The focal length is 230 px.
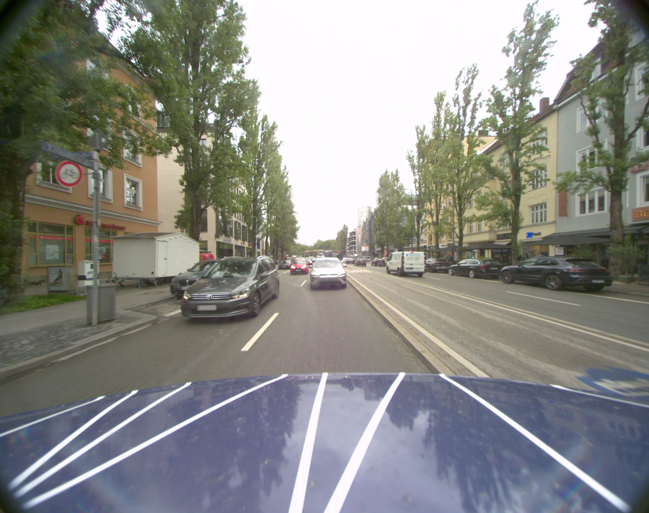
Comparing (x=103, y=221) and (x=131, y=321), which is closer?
(x=131, y=321)

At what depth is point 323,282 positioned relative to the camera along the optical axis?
10432 mm

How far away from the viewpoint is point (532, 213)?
24.9 metres

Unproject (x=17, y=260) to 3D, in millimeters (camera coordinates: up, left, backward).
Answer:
(-57, 9545, -7049)

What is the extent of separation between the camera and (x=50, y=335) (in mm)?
5084

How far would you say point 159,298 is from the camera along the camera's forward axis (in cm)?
965

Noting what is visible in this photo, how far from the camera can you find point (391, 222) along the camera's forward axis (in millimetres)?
52744

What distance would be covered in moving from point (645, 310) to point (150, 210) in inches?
1175

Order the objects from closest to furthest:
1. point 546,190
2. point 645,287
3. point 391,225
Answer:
point 645,287
point 546,190
point 391,225

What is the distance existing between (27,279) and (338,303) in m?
10.4

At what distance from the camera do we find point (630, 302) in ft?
27.8

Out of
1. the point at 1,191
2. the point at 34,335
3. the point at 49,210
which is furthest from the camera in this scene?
the point at 49,210

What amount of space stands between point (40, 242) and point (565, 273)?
1090 inches

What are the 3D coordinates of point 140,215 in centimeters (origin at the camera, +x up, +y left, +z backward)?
(375, 1584, -1951)

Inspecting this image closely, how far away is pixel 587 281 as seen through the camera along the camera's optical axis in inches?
383

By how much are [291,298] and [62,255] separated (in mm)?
16136

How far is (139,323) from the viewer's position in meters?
5.92

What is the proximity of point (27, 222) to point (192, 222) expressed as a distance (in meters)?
9.44

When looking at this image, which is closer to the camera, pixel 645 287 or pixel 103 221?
pixel 645 287

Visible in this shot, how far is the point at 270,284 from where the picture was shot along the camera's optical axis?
24.2ft

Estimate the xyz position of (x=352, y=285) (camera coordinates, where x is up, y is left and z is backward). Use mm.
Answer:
(-1443, -1449, -12304)

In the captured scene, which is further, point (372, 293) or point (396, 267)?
point (396, 267)

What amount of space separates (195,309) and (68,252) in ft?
53.4
